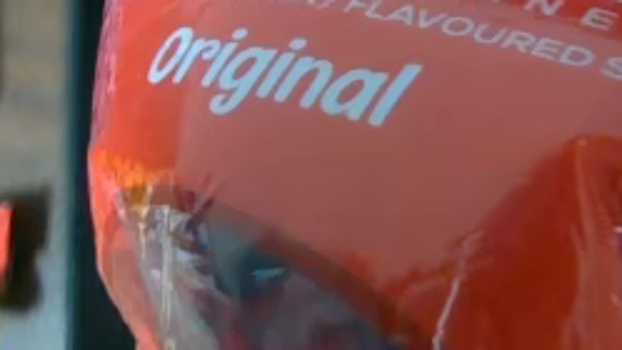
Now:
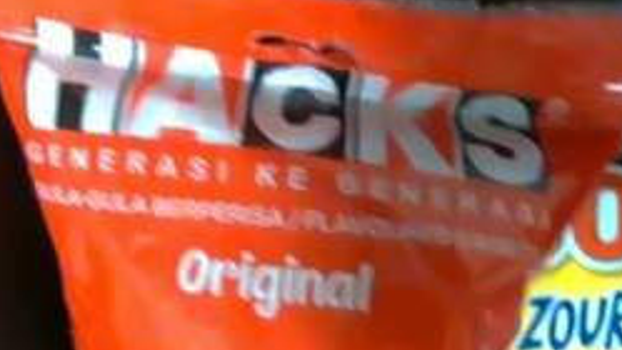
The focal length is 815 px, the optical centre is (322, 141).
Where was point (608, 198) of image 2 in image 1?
out of view
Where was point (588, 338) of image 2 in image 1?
out of view
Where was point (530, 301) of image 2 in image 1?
hidden
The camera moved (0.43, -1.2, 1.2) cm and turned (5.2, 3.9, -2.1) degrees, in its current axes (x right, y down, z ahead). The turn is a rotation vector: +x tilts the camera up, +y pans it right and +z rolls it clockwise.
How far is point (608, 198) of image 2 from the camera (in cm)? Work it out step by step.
Match in image 1: out of view, so can't triangulate
Depth by eye ≈ 18.3 cm
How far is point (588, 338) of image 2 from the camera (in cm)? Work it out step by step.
Match in image 1: out of view, so can't triangulate
Depth by eye ≈ 18.2 cm
